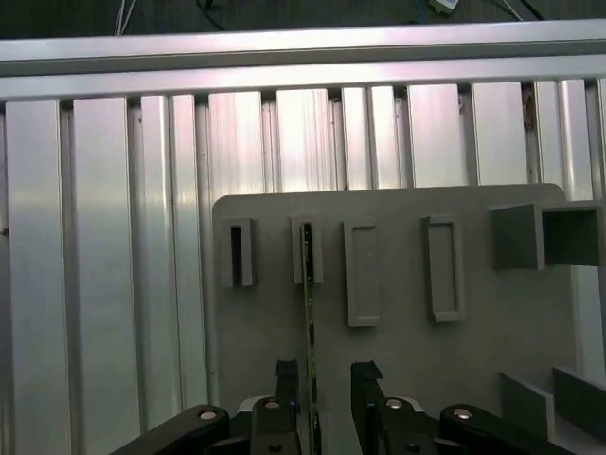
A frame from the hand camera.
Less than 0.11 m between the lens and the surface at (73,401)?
Nope
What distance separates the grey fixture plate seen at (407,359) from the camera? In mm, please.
212 mm
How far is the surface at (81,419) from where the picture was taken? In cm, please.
21.4 cm
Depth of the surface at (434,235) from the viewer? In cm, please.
20.7 cm
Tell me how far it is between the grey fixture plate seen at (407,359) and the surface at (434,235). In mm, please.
72 mm
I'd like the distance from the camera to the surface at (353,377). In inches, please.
5.8 in
